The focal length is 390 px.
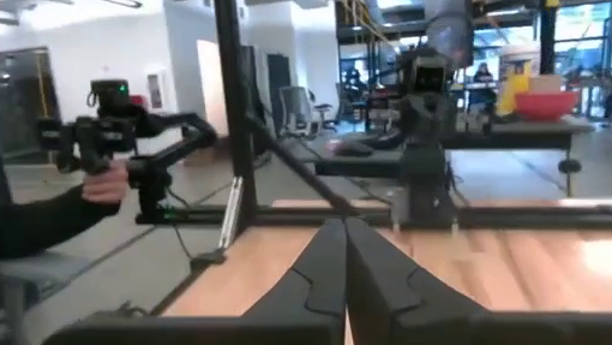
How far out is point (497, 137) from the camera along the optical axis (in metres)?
0.979

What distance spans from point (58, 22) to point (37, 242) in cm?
552.8

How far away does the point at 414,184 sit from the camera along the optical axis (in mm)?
748

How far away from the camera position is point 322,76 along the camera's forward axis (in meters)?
5.509

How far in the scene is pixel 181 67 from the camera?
212.21 inches

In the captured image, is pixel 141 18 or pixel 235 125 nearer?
pixel 235 125

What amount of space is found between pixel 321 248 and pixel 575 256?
0.667 m

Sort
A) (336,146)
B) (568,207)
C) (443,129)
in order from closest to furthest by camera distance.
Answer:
1. (443,129)
2. (568,207)
3. (336,146)

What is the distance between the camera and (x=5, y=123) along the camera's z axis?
502.3 cm

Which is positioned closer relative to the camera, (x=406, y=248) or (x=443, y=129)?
(x=443, y=129)

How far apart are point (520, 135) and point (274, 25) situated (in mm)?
4951

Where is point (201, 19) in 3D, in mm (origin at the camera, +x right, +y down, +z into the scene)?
(-1475, -2143, 5456)

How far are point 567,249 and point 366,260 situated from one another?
2.243ft

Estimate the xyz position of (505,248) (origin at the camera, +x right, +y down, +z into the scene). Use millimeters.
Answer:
(331, 125, 641)

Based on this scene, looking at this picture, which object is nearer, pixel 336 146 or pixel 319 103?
pixel 336 146

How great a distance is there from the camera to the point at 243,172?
2.644 ft

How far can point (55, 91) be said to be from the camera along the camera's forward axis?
5077mm

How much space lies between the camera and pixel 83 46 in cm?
507.9

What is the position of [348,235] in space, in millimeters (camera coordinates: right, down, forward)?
(10, 15, 92)

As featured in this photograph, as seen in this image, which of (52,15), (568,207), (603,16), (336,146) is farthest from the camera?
(52,15)

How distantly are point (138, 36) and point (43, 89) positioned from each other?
4.564 ft

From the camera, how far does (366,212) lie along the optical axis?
80.9cm

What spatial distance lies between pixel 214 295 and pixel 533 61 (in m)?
1.065
